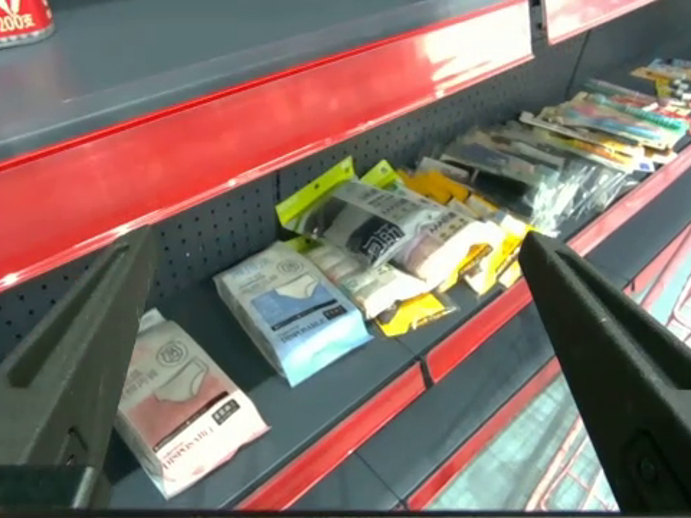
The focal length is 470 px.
the spot at x=59, y=123 depth	167 mm.
the spot at x=300, y=148 z distance from camera	232 mm.
the spot at x=87, y=417 → the spot at x=59, y=123 length	128 mm.
